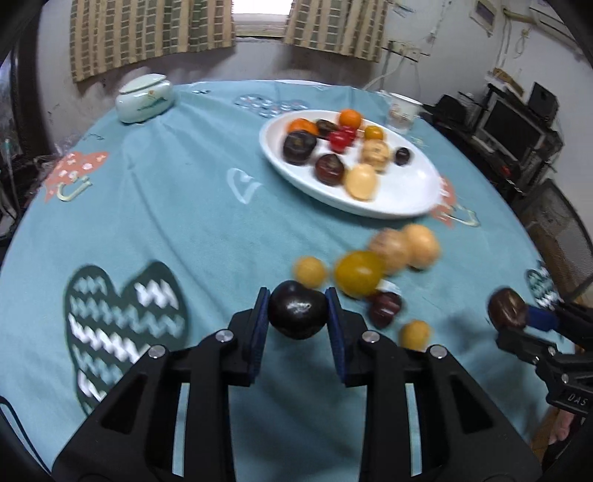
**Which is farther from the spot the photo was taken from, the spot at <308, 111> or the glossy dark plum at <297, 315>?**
The spot at <308, 111>.

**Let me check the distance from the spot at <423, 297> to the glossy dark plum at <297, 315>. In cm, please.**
14.7 centimetres.

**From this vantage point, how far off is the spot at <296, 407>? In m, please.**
0.119 metres.

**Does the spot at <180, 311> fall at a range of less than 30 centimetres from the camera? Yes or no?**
Yes.

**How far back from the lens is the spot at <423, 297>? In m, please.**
0.187 metres.

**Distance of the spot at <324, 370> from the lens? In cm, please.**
13.9 centimetres.

